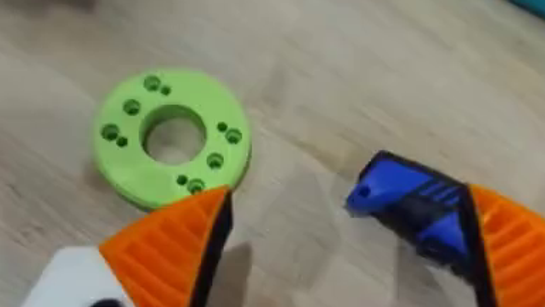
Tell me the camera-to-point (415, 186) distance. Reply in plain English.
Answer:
Looks like 30.4 cm.
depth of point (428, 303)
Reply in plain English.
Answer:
31.9 cm from the camera.
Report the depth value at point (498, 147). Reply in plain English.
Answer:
36.1 cm.
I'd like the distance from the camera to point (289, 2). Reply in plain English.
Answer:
It's roughly 37.6 cm from the lens.
